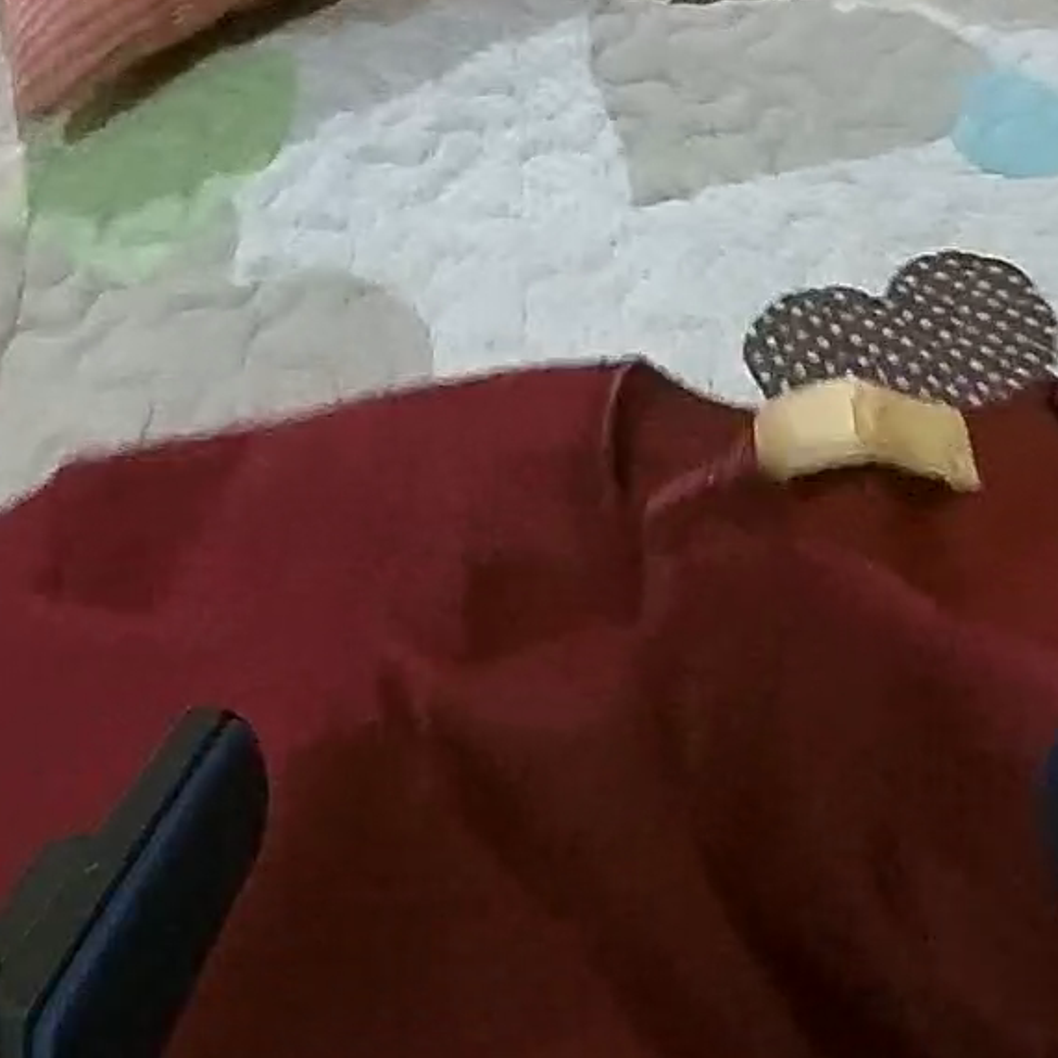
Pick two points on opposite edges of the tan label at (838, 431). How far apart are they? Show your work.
Real span ≈ 4.6 cm
Opposite edges: (752, 426), (969, 440)
Apparent span = √((969 − 752)² + (440 − 426)²) = 217 px
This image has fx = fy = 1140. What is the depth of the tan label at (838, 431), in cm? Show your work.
Depth = focal length × real span ÷ apparent span = 1140 × 4.6 ÷ 217 = 24.2 cm
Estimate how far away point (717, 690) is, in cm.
16.5
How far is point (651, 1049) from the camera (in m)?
0.149
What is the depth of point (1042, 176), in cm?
30.3
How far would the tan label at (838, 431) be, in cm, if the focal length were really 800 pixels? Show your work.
Depth = focal length × real span ÷ apparent span = 800 × 4.6 ÷ 217 = 17.0 cm
